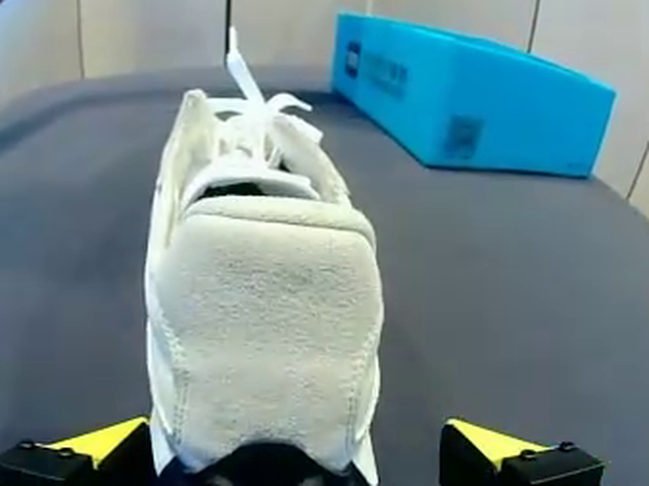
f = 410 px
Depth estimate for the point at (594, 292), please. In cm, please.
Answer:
27.2 centimeters
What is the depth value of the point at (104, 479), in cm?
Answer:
7.3 centimeters
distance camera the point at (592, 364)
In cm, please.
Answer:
20.9 centimeters
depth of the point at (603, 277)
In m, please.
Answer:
0.294 meters
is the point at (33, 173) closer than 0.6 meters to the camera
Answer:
Yes
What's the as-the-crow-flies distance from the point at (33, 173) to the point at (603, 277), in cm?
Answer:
56.4 centimeters
